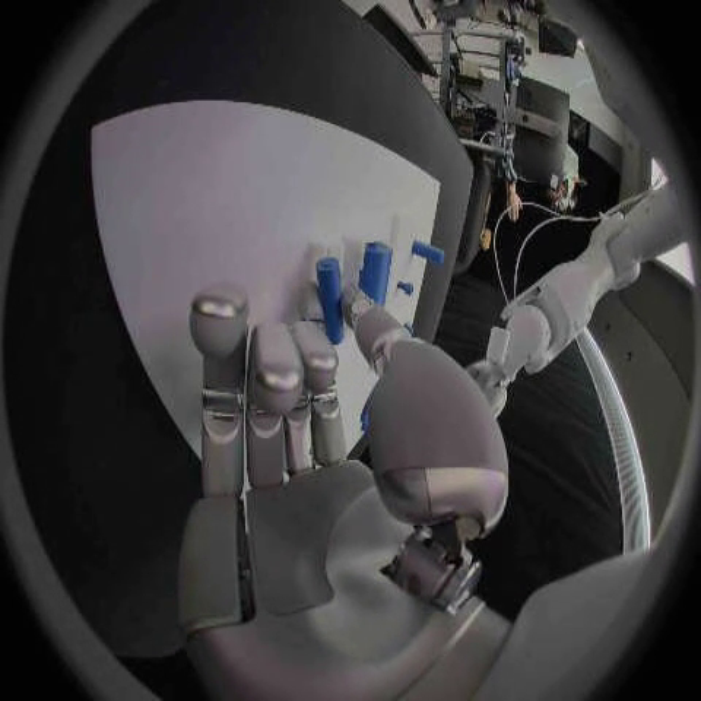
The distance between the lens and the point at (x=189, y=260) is 6.8 centimetres.
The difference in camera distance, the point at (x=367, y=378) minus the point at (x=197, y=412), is 18.5 centimetres.
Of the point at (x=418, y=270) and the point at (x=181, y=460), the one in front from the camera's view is the point at (x=181, y=460).
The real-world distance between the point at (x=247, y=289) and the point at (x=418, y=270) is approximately 27.4 centimetres.
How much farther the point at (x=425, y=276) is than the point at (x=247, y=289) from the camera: 26.1 centimetres.
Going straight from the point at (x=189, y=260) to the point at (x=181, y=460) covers 10.5 centimetres.
